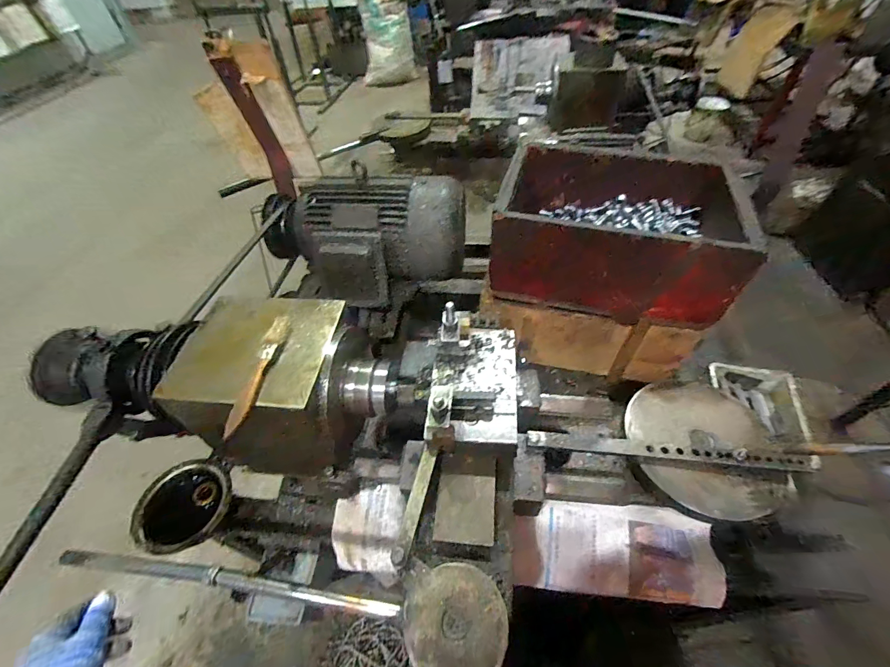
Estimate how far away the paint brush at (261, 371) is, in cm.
41.4
